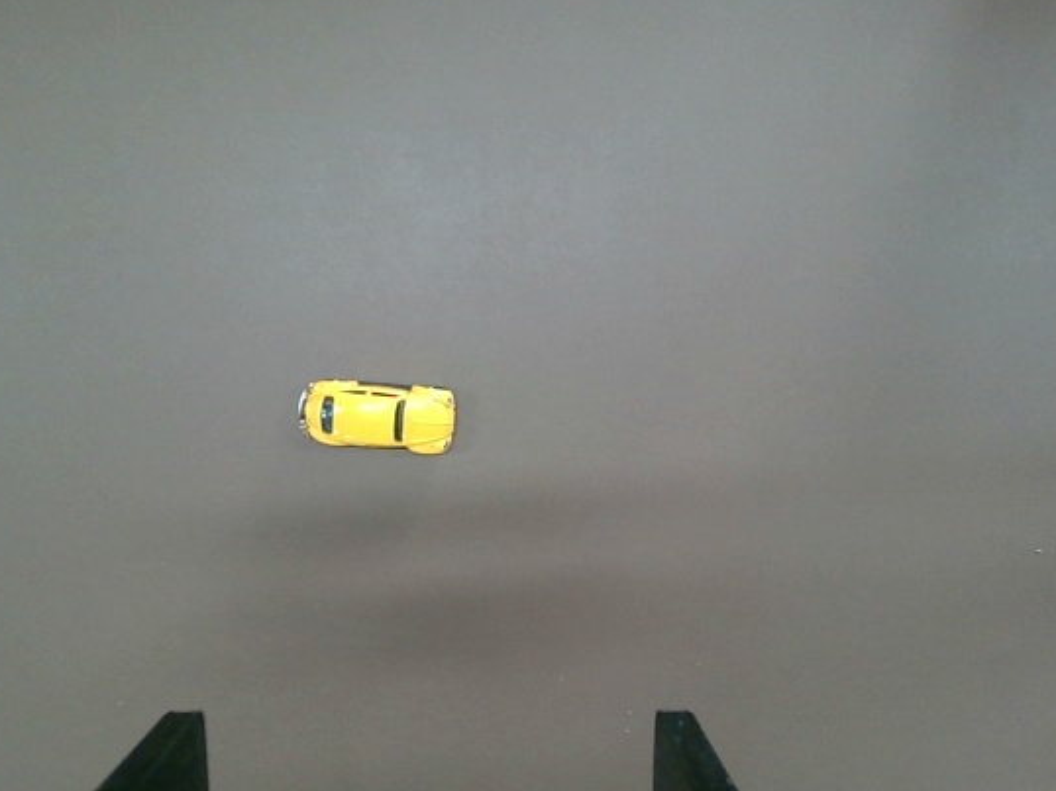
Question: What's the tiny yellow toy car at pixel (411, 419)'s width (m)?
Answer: Around 0.046 m.

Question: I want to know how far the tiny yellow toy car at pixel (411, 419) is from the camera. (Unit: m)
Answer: Around 0.527 m.

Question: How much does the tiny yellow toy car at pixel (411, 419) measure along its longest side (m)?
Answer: Around 0.110 m.

